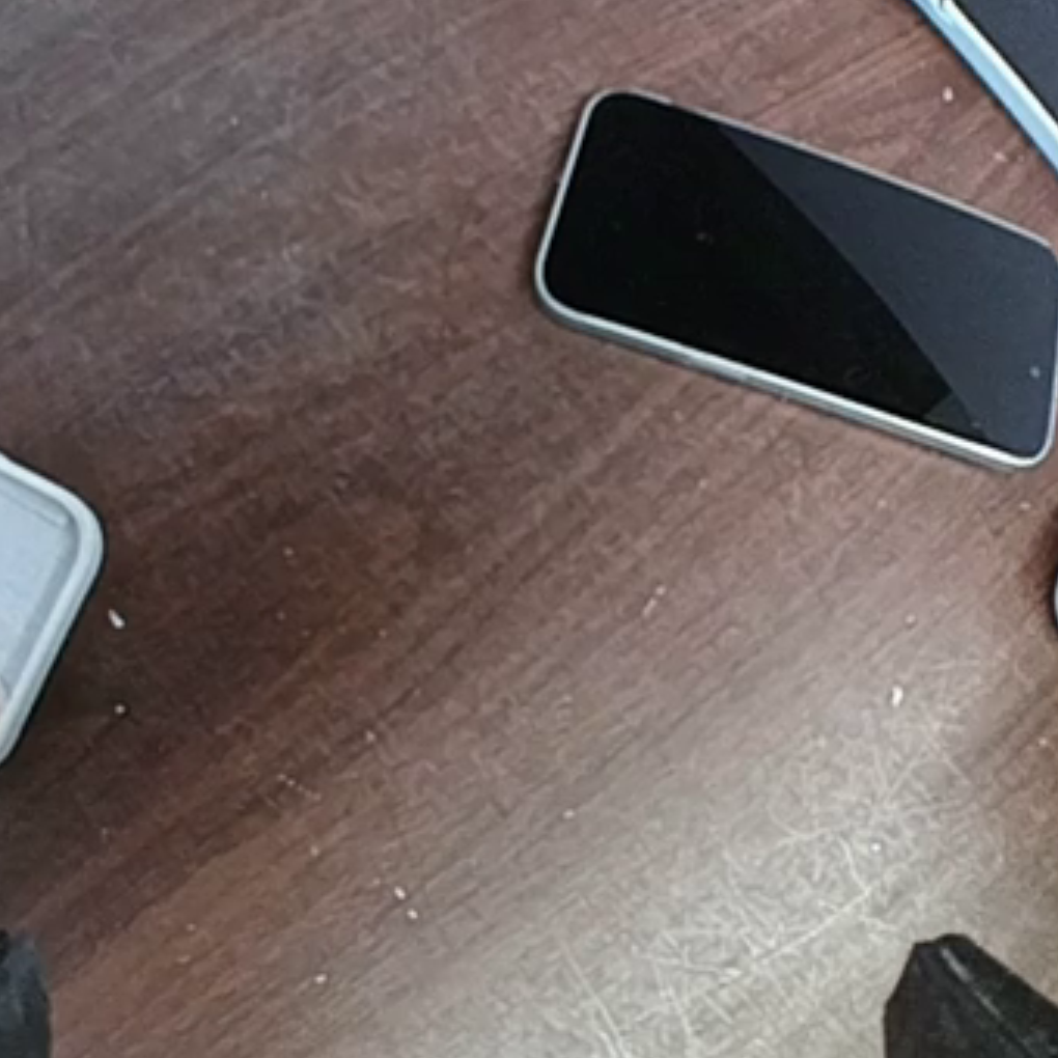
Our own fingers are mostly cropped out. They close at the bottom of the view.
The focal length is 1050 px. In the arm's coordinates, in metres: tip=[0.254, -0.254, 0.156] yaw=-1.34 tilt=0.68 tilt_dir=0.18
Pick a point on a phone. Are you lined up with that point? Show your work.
Phone: at (720, 247)
Spot straight below the gripper: (445, 850)
Offset right in the picture ≈ 0.070 m
Offset up in the picture ≈ 0.150 m
Picture right, in the arm's axes = (cos(yaw), sin(yaw)) = (cos(-1.34), sin(-1.34)) = (0.229, -0.973)
Picture up, in the arm's axes = (-sin(yaw), cos(yaw)) = (0.973, 0.229)
Move = offset right * picture right + offset up * picture up = 0.070 * (0.229, -0.973) + 0.150 * (0.973, 0.229) = (0.162, -0.034) m
Target = tip + move = (0.254, -0.254) + (0.162, -0.034) = (0.416, -0.288) m
Distance to move = sqrt(0.162^2 + (-0.034)^2) = 0.166 m
Lined up (within 0.02 m)? 0.166 >= 0.02, so no
